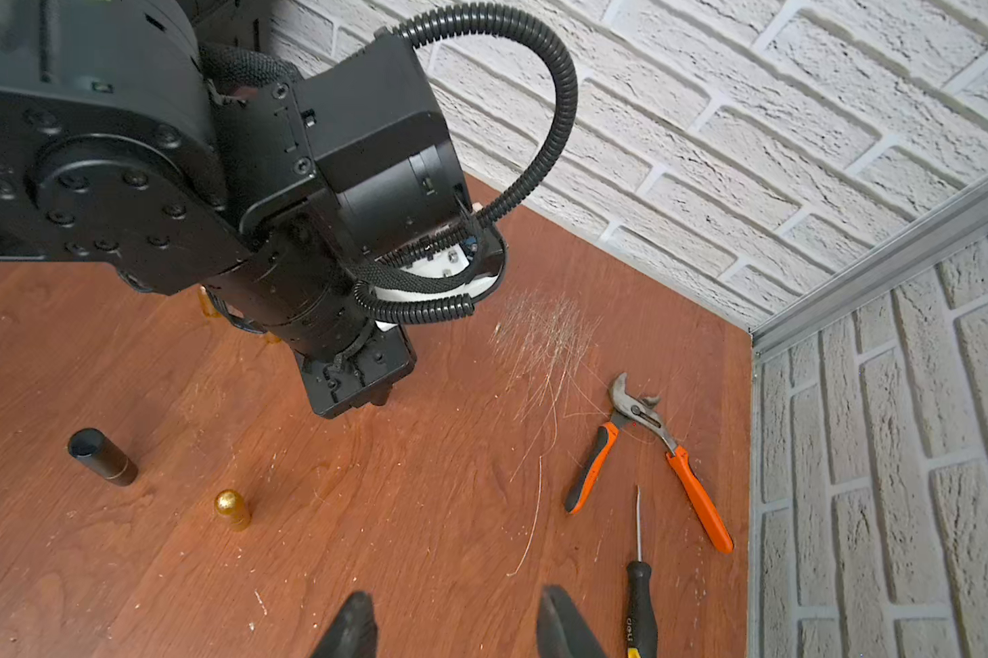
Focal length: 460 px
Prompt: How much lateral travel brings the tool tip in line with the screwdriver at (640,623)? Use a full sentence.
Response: The side offset from the fingertips to the screwdriver at (640,623) works out to 15.8 cm right.

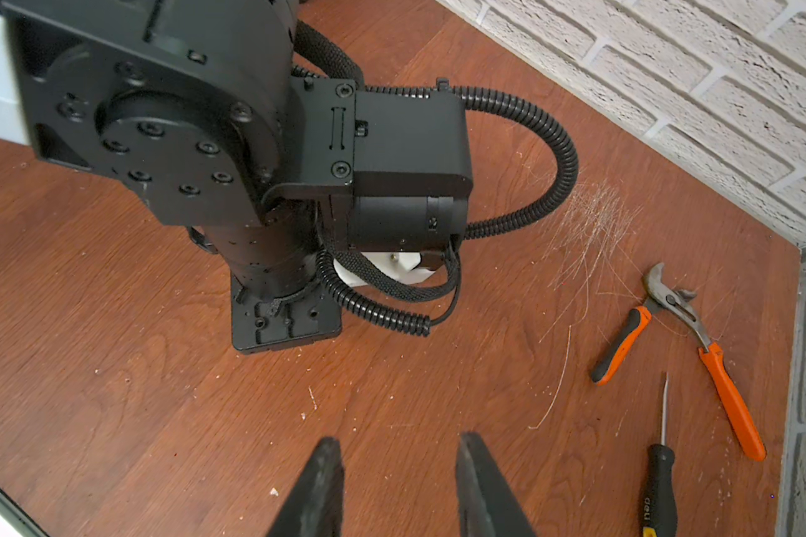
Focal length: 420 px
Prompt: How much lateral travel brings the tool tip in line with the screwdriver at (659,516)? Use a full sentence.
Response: The side offset from the fingertips to the screwdriver at (659,516) works out to 22.6 cm right.

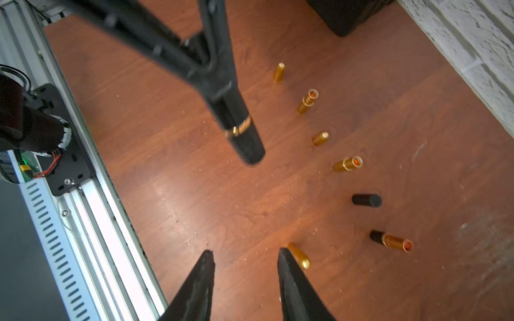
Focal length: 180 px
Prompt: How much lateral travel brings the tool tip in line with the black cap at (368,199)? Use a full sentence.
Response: The side offset from the fingertips to the black cap at (368,199) works out to 18.9 cm right.

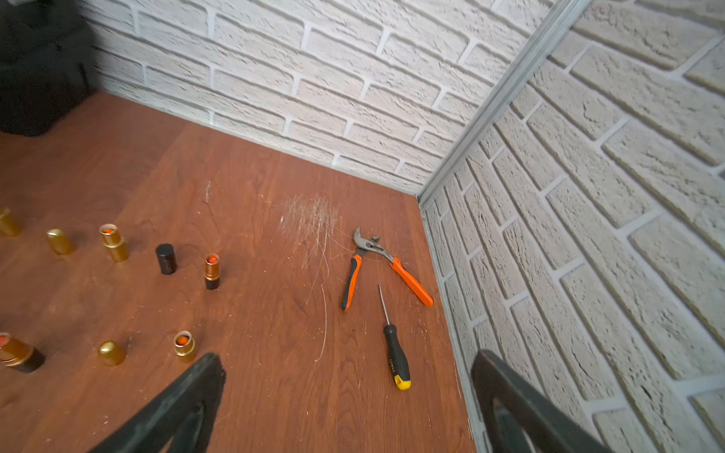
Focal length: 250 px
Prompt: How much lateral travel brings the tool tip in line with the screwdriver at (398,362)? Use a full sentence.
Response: The side offset from the fingertips to the screwdriver at (398,362) works out to 7.2 cm right.

